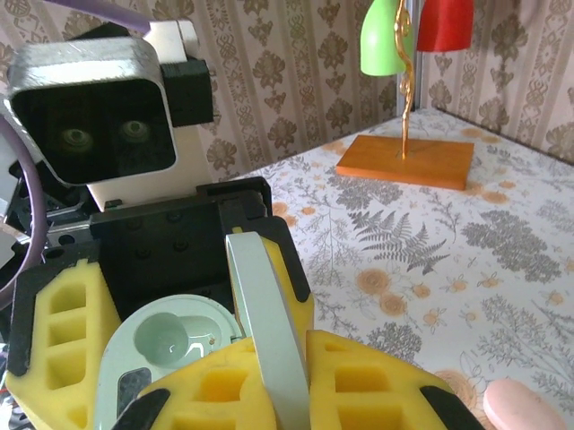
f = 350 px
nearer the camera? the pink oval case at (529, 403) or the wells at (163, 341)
the wells

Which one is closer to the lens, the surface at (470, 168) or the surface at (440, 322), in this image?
the surface at (440, 322)

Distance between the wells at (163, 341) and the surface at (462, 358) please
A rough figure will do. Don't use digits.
thirty-three centimetres

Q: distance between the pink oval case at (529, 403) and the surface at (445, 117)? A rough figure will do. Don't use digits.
fifty-nine centimetres

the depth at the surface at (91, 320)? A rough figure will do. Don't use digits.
eleven centimetres

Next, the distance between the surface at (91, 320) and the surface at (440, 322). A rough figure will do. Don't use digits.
thirty-six centimetres

